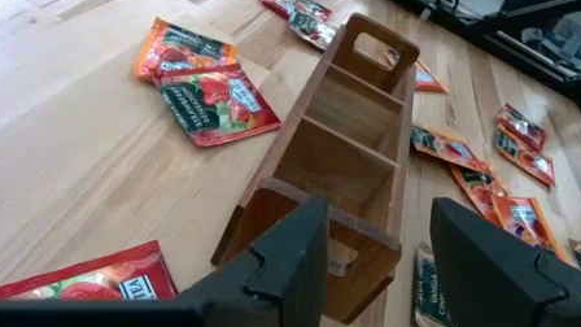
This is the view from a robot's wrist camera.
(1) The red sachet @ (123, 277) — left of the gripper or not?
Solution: yep
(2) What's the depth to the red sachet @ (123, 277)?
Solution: approximately 7.2 inches
